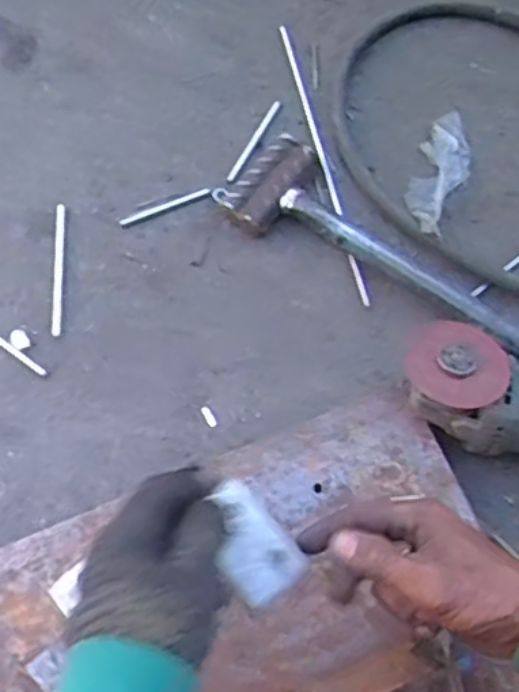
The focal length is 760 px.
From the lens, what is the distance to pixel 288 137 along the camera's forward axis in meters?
0.709

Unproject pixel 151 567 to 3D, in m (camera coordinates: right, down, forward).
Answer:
(-0.054, 0.111, 0.386)

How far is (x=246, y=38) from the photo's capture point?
76.4cm

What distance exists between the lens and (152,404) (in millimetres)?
653

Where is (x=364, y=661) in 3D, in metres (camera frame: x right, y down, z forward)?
(0.075, 0.223, 0.547)

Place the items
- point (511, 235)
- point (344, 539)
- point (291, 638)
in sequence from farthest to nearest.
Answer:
point (511, 235)
point (291, 638)
point (344, 539)

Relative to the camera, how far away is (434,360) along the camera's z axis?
0.570 metres

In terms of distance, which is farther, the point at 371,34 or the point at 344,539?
the point at 371,34

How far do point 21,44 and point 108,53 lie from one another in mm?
92

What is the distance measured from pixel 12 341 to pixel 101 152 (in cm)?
20.2

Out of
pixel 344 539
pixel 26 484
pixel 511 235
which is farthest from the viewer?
pixel 511 235

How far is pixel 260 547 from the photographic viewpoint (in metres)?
0.448

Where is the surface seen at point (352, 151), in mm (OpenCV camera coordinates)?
(89, -185, 712)

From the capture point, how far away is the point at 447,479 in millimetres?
597

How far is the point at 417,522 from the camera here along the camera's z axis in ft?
1.478

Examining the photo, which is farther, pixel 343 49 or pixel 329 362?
pixel 343 49

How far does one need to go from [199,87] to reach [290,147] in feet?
0.407

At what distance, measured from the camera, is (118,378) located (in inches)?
25.88

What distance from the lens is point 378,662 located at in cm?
54.2

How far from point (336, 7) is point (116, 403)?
1.547 feet

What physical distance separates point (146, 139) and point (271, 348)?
24.6 cm

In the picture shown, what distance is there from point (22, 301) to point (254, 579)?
354 mm
